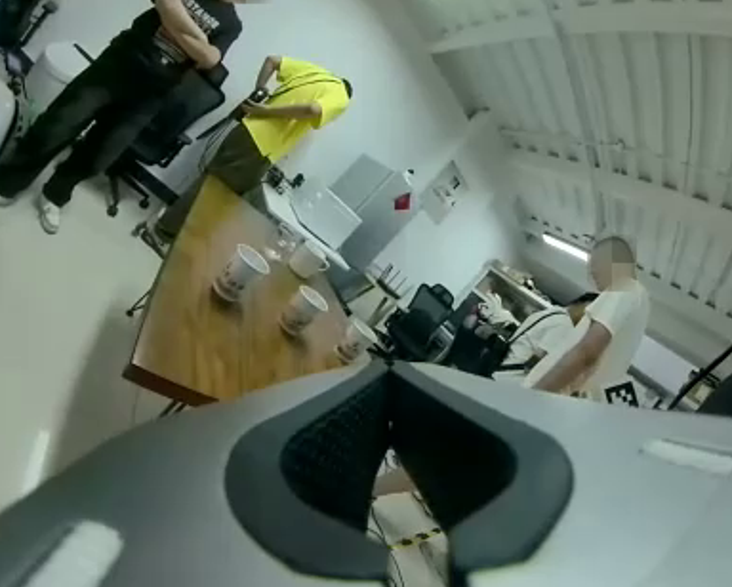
[request] Is the spot at pixel (355, 20) farther from the camera than the cups @ (237, 275), or is it the other way around? Reply in plain English.
[reply] My answer is the spot at pixel (355, 20).
[request] I want to know how far the spot at pixel (605, 141) is from the camera. A rough figure will do. Reply in plain English.
[reply] Roughly 165 centimetres.
[request] Check: the spot at pixel (488, 225) nearer than 500 centimetres to camera? Reply YES or NO.
[reply] YES
[request] For this image, determine the depth of the spot at pixel (143, 353). A rough figure will do. Reply in plain English.
[reply] Its depth is about 28 centimetres.
[request] The spot at pixel (508, 147) — depth? A rough figure will do. Reply in plain English.
[reply] Close to 277 centimetres.
[request] Between the spot at pixel (174, 8) and the spot at pixel (151, 235), what's closest to the camera? Reply in plain English.
[reply] The spot at pixel (174, 8) is closer to the camera.
